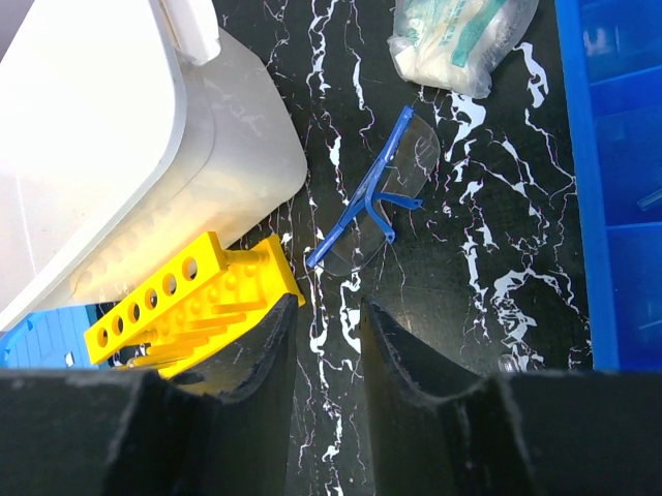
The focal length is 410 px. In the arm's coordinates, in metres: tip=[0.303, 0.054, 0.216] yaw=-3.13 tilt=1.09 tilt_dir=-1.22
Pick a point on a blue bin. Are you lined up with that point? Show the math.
Blue bin: pixel (610, 38)
Spot straight below the gripper: (473, 301)
Offset right in the picture ≈ 0.103 m
Offset up in the picture ≈ 0.176 m
Picture right, in the arm's axes = (cos(yaw), sin(yaw)) = (cos(-3.13), sin(-3.13)) = (-1.000, -0.012)
Picture up, in the arm's axes = (-sin(yaw), cos(yaw)) = (0.012, -1.000)
Move = offset right × picture right + offset up × picture up = 0.103 × (-1.000, -0.012) + 0.176 × (0.012, -1.000) = (-0.101, -0.177) m
Goal = tip + move = (0.303, 0.054) + (-0.101, -0.177) = (0.202, -0.123) m
Length of the move = √((-0.101)² + (-0.177)²) = 0.204 m
Lined up (within 0.02 m)? 0.204 ≥ 0.02, so no
